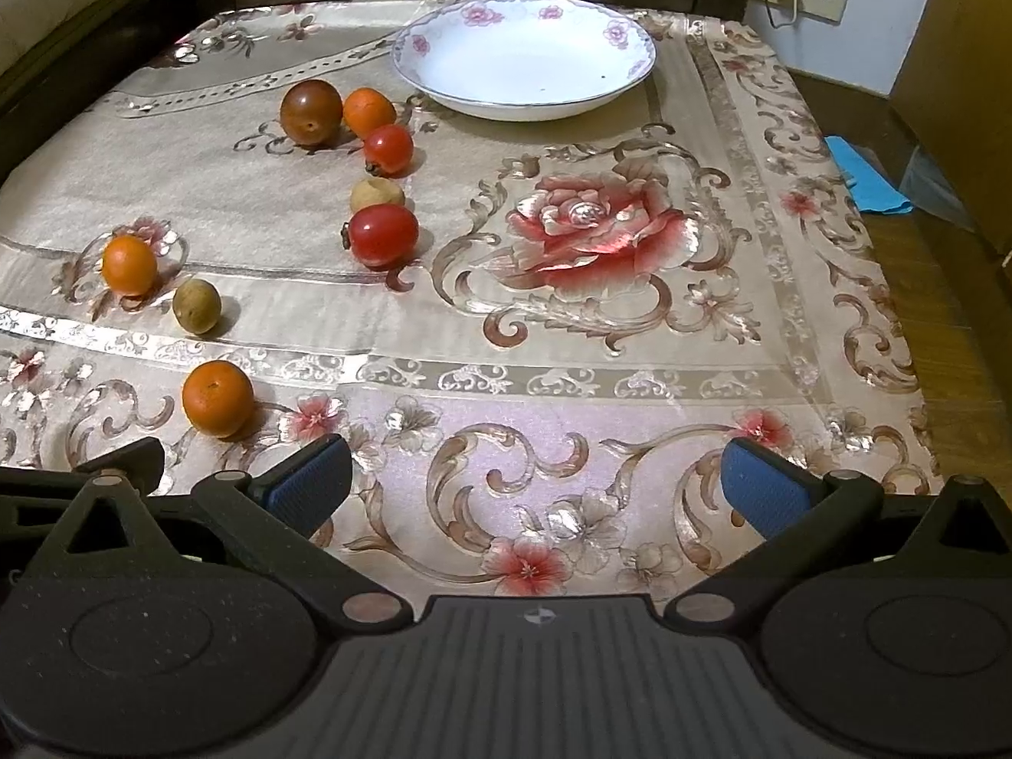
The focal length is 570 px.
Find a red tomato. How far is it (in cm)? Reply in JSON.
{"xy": [380, 235], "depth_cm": 25.5}
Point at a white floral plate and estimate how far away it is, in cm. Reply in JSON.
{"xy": [521, 58], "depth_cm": 39.6}
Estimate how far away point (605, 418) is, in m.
0.221
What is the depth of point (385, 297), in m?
0.257
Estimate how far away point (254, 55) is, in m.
0.409
